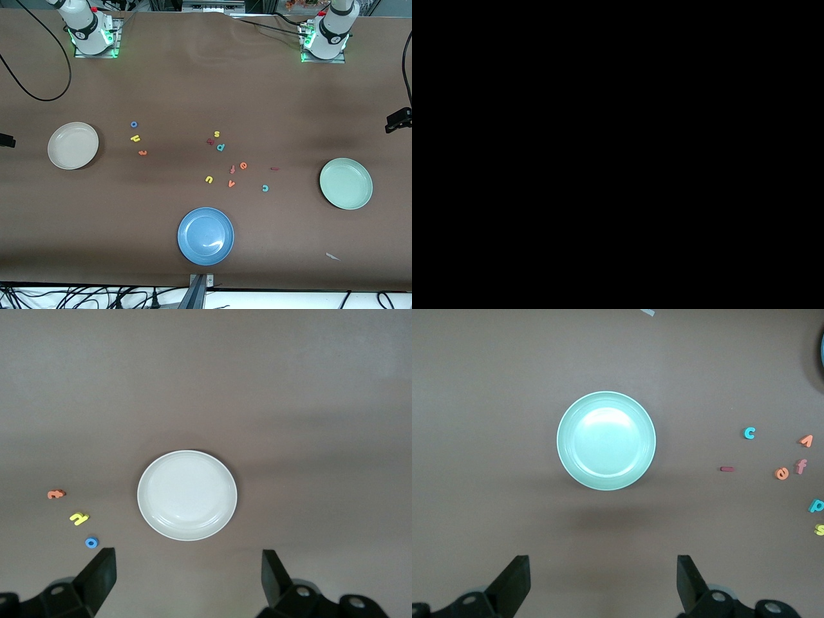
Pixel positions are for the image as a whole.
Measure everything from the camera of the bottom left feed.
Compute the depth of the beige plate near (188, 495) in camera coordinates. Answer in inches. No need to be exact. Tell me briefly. The range from the camera to the beige plate near (188, 495) is 20 in.
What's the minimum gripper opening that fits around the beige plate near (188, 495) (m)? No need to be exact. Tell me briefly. The breadth of the beige plate near (188, 495) is about 0.20 m.
